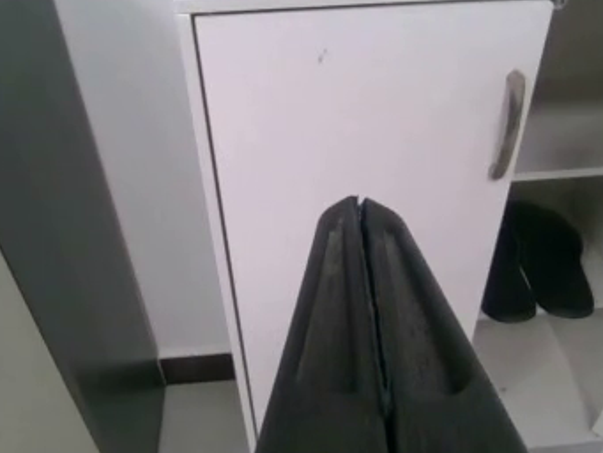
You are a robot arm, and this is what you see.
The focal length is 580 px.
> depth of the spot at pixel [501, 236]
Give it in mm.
780mm.
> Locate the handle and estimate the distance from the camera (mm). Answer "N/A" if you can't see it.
[510, 126], 458mm
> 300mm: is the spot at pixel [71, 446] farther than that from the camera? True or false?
True.
